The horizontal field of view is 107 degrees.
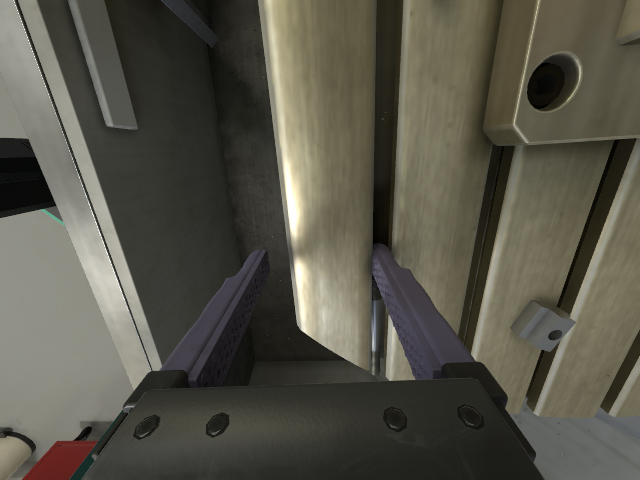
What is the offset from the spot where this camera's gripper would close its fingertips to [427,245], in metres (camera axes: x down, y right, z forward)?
(-0.009, 0.066, -0.022)

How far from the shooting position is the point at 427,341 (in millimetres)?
81

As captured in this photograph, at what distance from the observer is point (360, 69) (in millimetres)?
114

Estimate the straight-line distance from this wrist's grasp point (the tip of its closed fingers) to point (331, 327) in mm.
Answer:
50

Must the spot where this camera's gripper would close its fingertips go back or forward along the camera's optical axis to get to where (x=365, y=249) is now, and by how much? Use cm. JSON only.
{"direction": "back", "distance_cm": 2.1}

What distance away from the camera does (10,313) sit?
1.221 metres

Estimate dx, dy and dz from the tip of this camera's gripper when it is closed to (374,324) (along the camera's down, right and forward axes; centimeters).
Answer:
(5.2, 4.2, 1.4)

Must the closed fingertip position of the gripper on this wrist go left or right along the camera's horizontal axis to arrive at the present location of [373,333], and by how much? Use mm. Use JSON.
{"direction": "right", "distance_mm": 42}

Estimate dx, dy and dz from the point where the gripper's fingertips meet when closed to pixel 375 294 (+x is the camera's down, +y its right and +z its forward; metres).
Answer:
(0.027, 0.041, 0.004)

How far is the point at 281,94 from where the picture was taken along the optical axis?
0.385ft

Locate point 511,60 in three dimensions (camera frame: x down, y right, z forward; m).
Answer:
(-0.076, 0.081, 0.101)

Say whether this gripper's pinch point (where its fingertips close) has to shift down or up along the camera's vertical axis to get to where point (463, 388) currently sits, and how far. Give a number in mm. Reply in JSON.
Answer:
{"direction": "down", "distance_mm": 21}

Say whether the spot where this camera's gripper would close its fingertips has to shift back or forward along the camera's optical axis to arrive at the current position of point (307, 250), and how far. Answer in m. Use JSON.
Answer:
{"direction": "back", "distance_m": 0.021}

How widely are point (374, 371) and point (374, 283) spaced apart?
85 mm

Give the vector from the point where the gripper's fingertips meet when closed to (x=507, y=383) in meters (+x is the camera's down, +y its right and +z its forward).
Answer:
(0.100, 0.147, 0.018)

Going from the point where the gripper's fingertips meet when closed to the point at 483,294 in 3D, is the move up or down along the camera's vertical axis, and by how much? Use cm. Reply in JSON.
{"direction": "down", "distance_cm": 2.4}

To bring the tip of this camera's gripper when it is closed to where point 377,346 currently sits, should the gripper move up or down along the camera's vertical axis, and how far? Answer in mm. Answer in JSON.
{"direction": "down", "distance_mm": 72}

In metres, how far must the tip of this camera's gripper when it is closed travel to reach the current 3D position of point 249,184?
0.612
